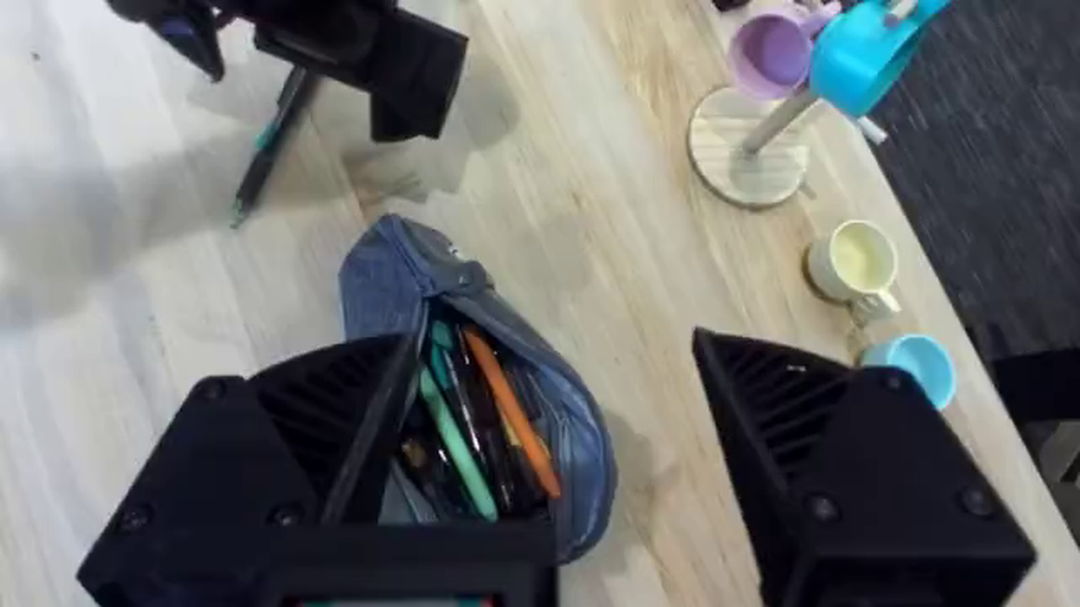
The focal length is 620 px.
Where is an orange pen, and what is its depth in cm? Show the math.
Pixel: (508, 403)
Endpoints: (467, 328), (557, 496)
Span in pixels = √((557 - 467)² + (496 - 328)²) = 191 px
Physical span ≈ 11.2 cm
Depth = focal length × physical span / span in pixels = 620 × 11.2 / 191 = 36.4 cm
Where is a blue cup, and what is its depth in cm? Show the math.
Pixel: (908, 353)
Endpoints: (882, 343), (956, 387)
Span in pixels = √((956 - 882)² + (387 - 343)²) = 86 px
Physical span ≈ 6.0 cm
Depth = focal length × physical span / span in pixels = 620 × 6.0 / 86 = 43.3 cm
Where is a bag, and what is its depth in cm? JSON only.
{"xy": [407, 272], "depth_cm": 33.7}
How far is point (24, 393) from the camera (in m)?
0.353
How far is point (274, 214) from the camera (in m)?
0.404
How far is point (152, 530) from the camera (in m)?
0.106
